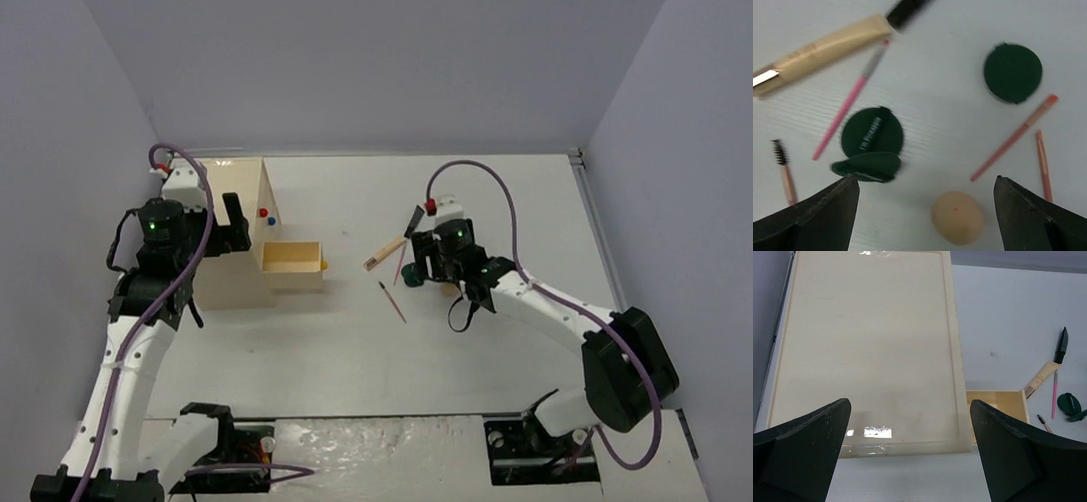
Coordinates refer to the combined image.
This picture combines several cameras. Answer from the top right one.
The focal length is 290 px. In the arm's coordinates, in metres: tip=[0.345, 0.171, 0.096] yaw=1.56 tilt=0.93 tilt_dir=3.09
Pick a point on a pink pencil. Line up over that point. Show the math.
Pink pencil: at (849, 106)
Going straight down, the gripper lands at: (920, 175)
Gap right in the image ~ -0.060 m
Gap up in the image ~ 0.058 m
Image right, in the arm's axes = (cos(yaw), sin(yaw)) = (cos(1.56), sin(1.56)) = (0.011, 1.000)
Image up, in the arm's axes = (-sin(yaw), cos(yaw)) = (-1.000, 0.011)
Move = gap right * image right + gap up * image up = -0.060 * (0.011, 1.000) + 0.058 * (-1.000, 0.011) = (-0.059, -0.059) m
New position = tip + move = (0.345, 0.171) + (-0.059, -0.059) = (0.286, 0.112) m
Length of the move = sqrt((-0.059)**2 + (-0.059)**2) = 0.083 m
Already lined up (within 0.02 m)? 0.083 >= 0.02, so no
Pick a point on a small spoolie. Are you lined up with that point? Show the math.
Small spoolie: at (782, 169)
Going straight down, the gripper lands at: (920, 175)
Gap right in the image ~ -0.114 m
Gap up in the image ~ 0.007 m
Image right, in the arm's axes = (cos(yaw), sin(yaw)) = (cos(1.56), sin(1.56)) = (0.011, 1.000)
Image up, in the arm's axes = (-sin(yaw), cos(yaw)) = (-1.000, 0.011)
Move = gap right * image right + gap up * image up = -0.114 * (0.011, 1.000) + 0.007 * (-1.000, 0.011) = (-0.008, -0.114) m
New position = tip + move = (0.345, 0.171) + (-0.008, -0.114) = (0.337, 0.057) m
Length of the move = sqrt((-0.008)**2 + (-0.114)**2) = 0.114 m
Lined up (within 0.02 m)? 0.114 >= 0.02, so no
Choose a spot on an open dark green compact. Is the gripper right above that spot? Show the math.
Open dark green compact: at (871, 139)
Going straight down, the gripper lands at: (920, 175)
Gap right in the image ~ -0.039 m
Gap up in the image ~ 0.030 m
Image right, in the arm's axes = (cos(yaw), sin(yaw)) = (cos(1.56), sin(1.56)) = (0.011, 1.000)
Image up, in the arm's axes = (-sin(yaw), cos(yaw)) = (-1.000, 0.011)
Move = gap right * image right + gap up * image up = -0.039 * (0.011, 1.000) + 0.030 * (-1.000, 0.011) = (-0.030, -0.039) m
New position = tip + move = (0.345, 0.171) + (-0.030, -0.039) = (0.315, 0.132) m
Length of the move = sqrt((-0.030)**2 + (-0.039)**2) = 0.049 m
Lined up (within 0.02 m)? 0.049 >= 0.02, so no
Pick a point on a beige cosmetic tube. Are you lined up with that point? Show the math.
Beige cosmetic tube: at (816, 53)
Going straight down, the gripper lands at: (920, 175)
Gap right in the image ~ -0.083 m
Gap up in the image ~ 0.099 m
Image right, in the arm's axes = (cos(yaw), sin(yaw)) = (cos(1.56), sin(1.56)) = (0.011, 1.000)
Image up, in the arm's axes = (-sin(yaw), cos(yaw)) = (-1.000, 0.011)
Move = gap right * image right + gap up * image up = -0.083 * (0.011, 1.000) + 0.099 * (-1.000, 0.011) = (-0.100, -0.082) m
New position = tip + move = (0.345, 0.171) + (-0.100, -0.082) = (0.245, 0.089) m
Length of the move = sqrt((-0.100)**2 + (-0.082)**2) = 0.129 m
Lined up (within 0.02 m)? 0.129 >= 0.02, so no
